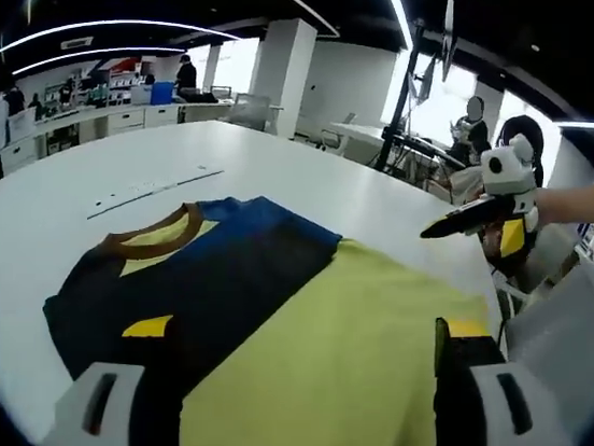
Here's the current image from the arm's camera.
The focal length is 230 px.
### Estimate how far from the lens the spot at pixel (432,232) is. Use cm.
27.2 centimeters

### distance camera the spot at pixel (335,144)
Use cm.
291.4 centimeters

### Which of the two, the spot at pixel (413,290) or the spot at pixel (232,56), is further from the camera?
the spot at pixel (232,56)

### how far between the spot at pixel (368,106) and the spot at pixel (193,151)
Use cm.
460.2 centimeters

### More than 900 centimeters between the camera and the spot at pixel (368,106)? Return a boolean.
false

